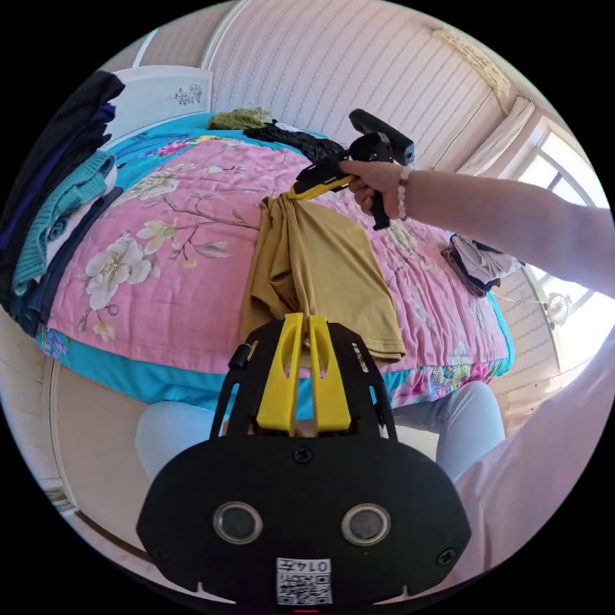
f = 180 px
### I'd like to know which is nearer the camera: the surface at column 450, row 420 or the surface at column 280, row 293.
Going with the surface at column 280, row 293.

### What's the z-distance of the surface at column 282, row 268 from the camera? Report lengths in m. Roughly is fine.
Its depth is about 0.26 m.

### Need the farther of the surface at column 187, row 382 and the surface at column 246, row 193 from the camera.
The surface at column 246, row 193 is more distant.

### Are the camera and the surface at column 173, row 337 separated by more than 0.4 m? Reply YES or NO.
NO.

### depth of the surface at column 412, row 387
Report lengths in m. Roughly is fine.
It's roughly 0.34 m from the lens.

